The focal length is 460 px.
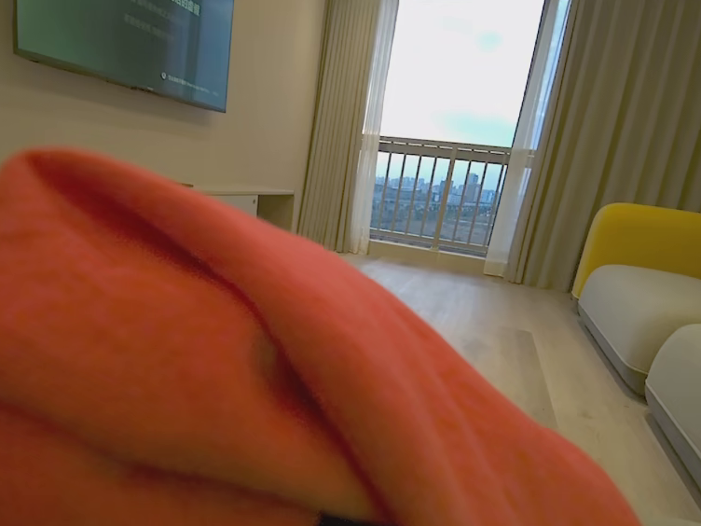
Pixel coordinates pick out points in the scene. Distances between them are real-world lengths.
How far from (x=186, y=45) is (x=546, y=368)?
200.8 cm

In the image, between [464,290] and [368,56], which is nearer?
[464,290]

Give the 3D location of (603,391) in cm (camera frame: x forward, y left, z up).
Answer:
(174.1, -89.5, -45.9)

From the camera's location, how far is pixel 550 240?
12.115 ft

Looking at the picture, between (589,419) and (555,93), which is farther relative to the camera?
(555,93)

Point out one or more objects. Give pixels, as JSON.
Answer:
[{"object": "clothing", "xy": [117, 399]}]

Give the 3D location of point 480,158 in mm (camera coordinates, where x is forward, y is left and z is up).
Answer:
(3877, -1016, 822)

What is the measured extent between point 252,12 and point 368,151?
1533mm

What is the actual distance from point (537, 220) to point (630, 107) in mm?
943

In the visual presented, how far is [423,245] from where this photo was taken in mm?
4093

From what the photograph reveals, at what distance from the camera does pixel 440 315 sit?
95.05 inches

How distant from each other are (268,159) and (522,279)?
215.1 cm

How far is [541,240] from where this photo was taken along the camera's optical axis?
3.714m

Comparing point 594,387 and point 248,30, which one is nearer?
point 594,387

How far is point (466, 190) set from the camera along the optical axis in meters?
3.952

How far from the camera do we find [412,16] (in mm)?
3812

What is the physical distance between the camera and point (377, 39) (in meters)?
3.738

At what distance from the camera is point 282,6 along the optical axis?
3035 millimetres
